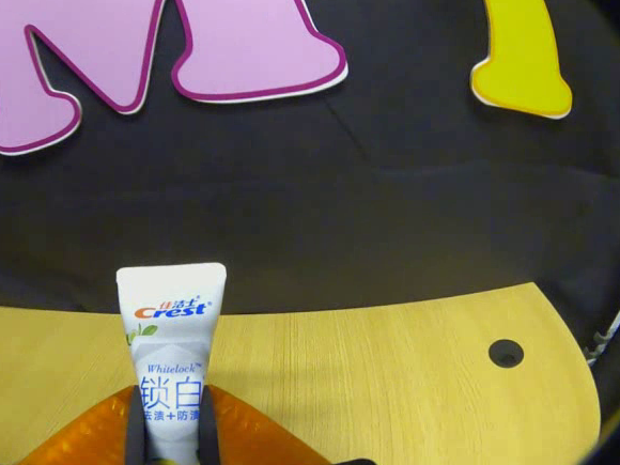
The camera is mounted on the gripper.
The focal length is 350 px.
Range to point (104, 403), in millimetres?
100
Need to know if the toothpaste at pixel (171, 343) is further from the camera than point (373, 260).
no
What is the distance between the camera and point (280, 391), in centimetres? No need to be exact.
34
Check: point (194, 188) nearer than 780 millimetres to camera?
yes
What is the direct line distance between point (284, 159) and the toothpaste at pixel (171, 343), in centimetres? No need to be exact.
23
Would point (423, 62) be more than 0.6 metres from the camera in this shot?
no
